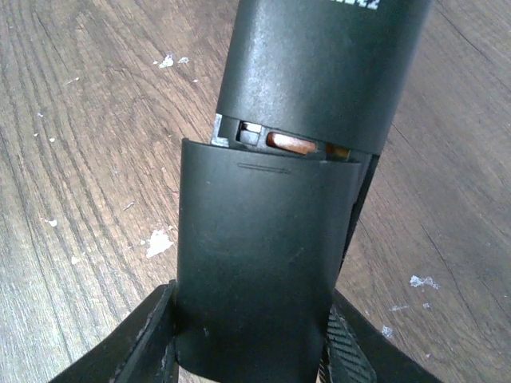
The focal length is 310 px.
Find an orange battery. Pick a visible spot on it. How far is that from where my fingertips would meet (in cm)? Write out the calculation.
Where the fingertips would meet: pixel (259, 303), depth ≈ 9.5 cm
Orange battery: pixel (291, 144), depth ≈ 7.2 cm
Forward = object depth - fingertip depth = 7.2 - 9.5 = -2.3 cm
Right of the fingertips ≈ 0.7 cm
Down from the fingertips ≈ -4.5 cm
Straight-line distance = √(forward² + right² + down²) = √((-2.3)² + 0.7² + (-4.5)²) = 5.1 cm
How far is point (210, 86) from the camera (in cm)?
27.3
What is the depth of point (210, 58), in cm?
28.2
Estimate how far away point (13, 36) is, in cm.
27.4
